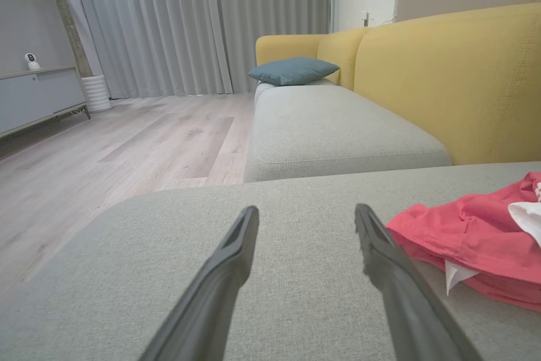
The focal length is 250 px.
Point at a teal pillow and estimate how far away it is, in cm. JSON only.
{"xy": [297, 70], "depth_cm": 158.3}
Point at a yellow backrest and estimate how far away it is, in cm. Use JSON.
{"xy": [493, 74], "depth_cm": 56.4}
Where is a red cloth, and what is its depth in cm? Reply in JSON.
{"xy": [464, 232], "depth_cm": 22.4}
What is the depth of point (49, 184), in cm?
122.6
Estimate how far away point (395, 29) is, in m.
1.062
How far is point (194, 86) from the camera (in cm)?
338.9
